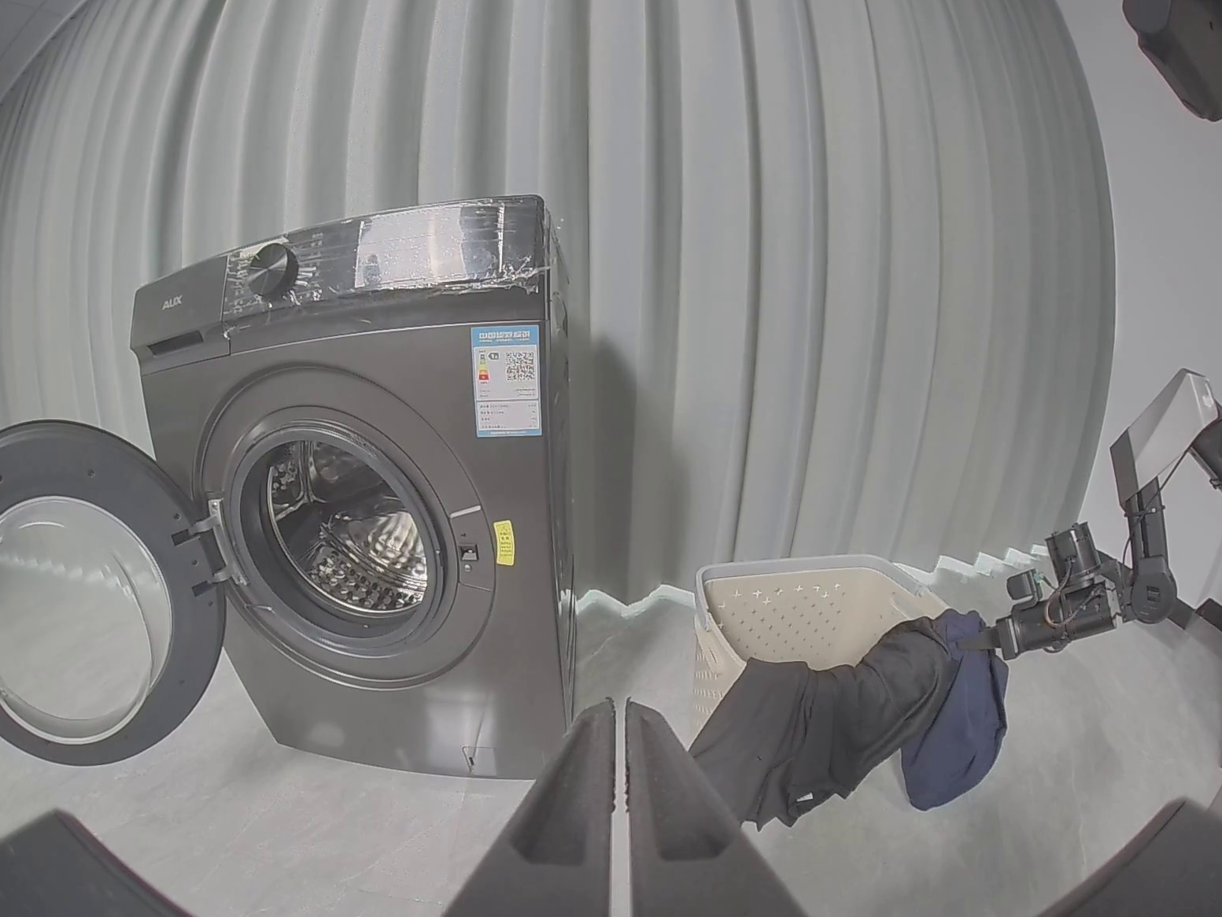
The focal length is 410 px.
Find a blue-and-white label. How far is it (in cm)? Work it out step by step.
Pixel: (505, 379)
Opposite edges: (504, 324), (508, 437)
Size in the image = √((508 - 504)² + (437 - 324)²) = 113 px
True size ≈ 11.3 cm
Distance from the camera = focal length × true size / size in the image = 410 × 11.3 / 113 = 41.0 cm
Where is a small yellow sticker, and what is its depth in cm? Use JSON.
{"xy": [505, 541], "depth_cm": 45.0}
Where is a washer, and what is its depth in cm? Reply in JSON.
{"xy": [374, 515], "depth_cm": 76.2}
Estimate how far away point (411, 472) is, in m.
0.430
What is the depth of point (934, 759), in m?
0.425
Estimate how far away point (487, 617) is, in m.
0.490
